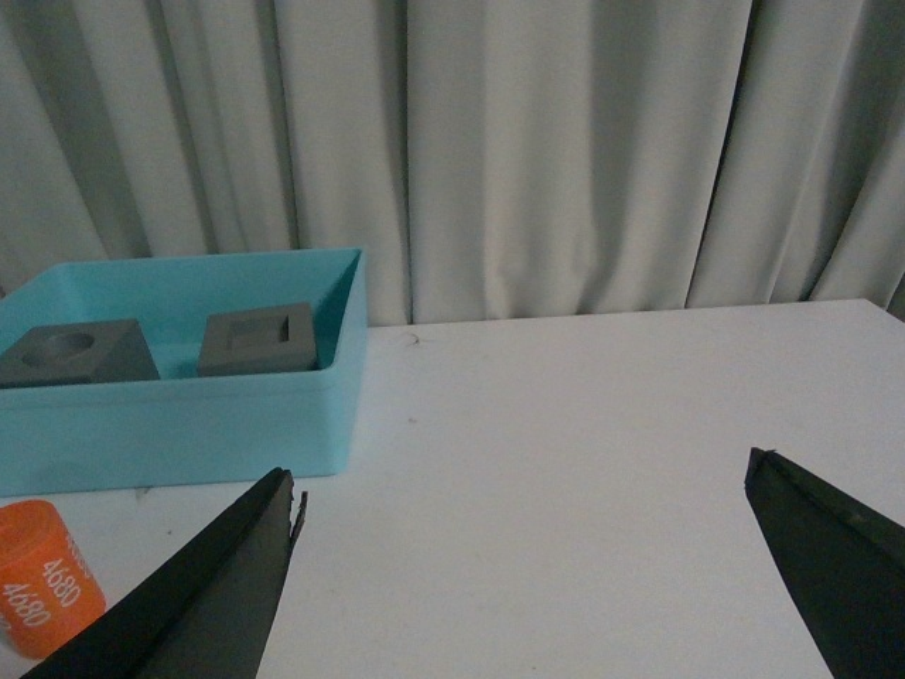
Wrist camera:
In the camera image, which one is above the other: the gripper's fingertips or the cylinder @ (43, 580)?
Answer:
the gripper's fingertips
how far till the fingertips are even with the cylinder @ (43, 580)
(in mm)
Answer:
approximately 118 mm
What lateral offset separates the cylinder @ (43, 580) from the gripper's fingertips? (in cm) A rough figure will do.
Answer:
left 23 cm
